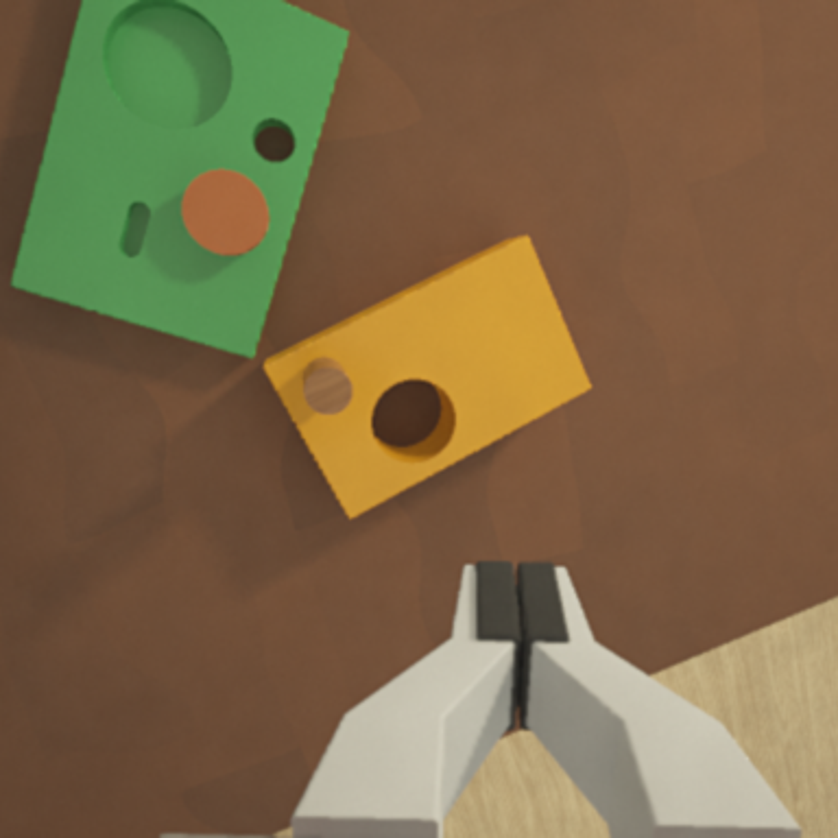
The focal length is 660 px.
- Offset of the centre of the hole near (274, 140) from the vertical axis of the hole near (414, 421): 12.2 centimeters
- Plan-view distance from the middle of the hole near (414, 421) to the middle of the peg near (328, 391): 4.1 centimeters
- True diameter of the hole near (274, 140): 1.6 centimeters
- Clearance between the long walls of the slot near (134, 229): 0.8 centimeters
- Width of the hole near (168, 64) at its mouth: 4.5 centimeters
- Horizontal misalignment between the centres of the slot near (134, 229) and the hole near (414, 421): 12.9 centimeters
